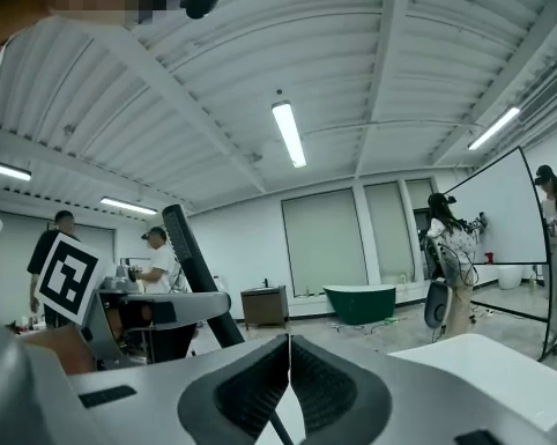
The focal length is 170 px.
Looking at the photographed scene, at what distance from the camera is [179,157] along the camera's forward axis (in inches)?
190.76

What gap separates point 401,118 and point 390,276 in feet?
17.172

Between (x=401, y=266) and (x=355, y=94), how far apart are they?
5763 mm

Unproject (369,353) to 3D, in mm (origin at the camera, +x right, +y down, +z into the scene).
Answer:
(44, 62, 63)

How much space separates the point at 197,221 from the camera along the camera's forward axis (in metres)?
7.940

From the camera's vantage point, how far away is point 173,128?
3.868 metres

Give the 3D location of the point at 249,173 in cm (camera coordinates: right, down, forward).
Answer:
(-96.3, -159.7, 566.4)

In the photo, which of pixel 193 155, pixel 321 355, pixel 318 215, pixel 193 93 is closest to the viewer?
pixel 321 355

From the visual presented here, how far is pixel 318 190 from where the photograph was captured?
22.592 feet

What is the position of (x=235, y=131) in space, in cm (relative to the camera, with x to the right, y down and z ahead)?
(-114.0, -241.8, 436.6)

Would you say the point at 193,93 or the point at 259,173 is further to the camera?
the point at 259,173

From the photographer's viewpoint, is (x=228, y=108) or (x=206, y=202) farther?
(x=206, y=202)

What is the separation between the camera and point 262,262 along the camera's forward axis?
672.0cm

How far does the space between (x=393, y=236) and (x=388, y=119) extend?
4.036 m

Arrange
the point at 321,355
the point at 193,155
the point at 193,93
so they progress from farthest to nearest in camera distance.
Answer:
the point at 193,155, the point at 193,93, the point at 321,355

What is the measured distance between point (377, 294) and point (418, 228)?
3.533 m

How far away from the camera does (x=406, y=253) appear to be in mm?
5542

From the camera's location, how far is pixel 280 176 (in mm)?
6559

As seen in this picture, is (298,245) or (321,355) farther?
(298,245)

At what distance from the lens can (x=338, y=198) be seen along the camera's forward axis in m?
6.692

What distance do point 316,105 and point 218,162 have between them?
3.277m

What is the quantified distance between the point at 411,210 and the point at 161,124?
8464 millimetres

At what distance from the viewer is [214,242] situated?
292.90 inches
